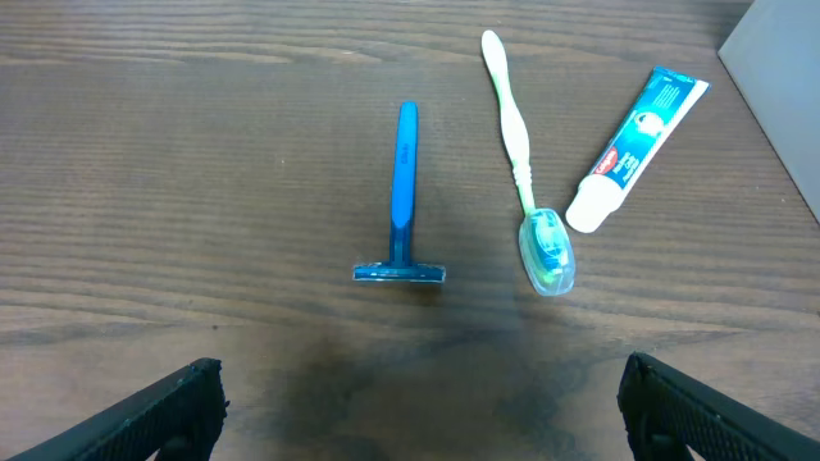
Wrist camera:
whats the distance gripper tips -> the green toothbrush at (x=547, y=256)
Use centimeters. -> 10.9 cm.
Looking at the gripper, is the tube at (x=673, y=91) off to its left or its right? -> Right.
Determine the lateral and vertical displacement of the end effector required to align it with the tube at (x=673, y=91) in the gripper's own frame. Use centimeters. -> Right by 15.2 cm, up by 4.0 cm.
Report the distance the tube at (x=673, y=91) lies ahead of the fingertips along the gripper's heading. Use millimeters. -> 181 mm.
